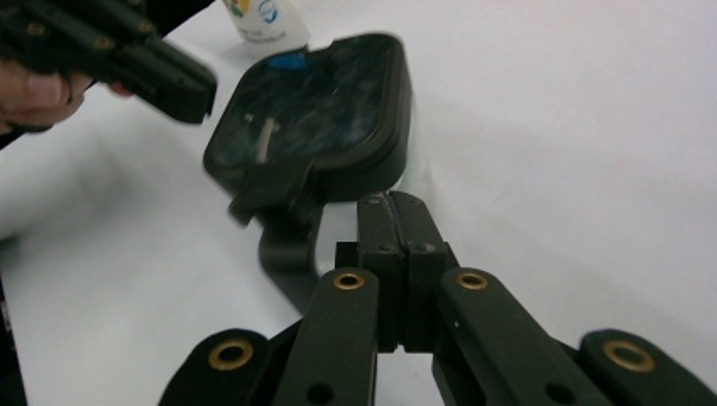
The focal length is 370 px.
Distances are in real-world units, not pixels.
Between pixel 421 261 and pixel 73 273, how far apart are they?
0.28 m

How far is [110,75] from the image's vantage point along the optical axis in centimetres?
16.9

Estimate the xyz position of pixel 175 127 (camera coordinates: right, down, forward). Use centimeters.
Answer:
(-16.1, -6.6, 32.3)

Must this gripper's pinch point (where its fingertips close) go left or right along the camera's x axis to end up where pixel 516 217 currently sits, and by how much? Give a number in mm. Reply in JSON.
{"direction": "right", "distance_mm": 69}

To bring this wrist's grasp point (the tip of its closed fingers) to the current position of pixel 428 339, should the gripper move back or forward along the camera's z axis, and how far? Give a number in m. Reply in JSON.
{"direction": "back", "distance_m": 0.035}

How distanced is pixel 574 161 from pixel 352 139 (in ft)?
0.43

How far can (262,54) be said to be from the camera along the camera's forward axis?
0.35m

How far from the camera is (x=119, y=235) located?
0.26 meters

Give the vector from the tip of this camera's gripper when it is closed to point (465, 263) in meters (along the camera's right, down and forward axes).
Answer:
(0.042, 0.022, 0.061)

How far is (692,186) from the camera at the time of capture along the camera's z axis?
0.16 meters

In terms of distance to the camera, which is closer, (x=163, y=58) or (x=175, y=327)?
(x=163, y=58)

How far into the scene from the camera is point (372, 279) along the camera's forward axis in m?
0.07

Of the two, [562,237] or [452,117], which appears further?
[452,117]

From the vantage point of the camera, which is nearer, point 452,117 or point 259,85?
point 259,85

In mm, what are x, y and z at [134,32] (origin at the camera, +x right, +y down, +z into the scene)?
(-103, -78, 169)

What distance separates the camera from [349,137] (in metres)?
0.12

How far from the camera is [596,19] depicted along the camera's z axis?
0.24 meters

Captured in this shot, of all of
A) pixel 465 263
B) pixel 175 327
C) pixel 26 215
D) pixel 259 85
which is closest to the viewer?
pixel 259 85

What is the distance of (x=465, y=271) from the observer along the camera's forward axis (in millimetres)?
73

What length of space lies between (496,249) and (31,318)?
291 millimetres

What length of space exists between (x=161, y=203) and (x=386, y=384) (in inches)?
8.17

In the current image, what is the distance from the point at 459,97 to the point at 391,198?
0.532ft

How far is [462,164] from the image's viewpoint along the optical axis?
0.21 m

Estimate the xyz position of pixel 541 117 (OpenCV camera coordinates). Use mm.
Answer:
(106, -49, 211)

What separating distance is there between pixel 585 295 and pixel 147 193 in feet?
0.94

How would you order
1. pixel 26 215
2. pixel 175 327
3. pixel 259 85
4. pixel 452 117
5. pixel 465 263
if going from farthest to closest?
pixel 26 215 > pixel 452 117 > pixel 175 327 > pixel 465 263 > pixel 259 85

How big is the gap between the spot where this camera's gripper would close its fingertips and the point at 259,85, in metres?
0.08
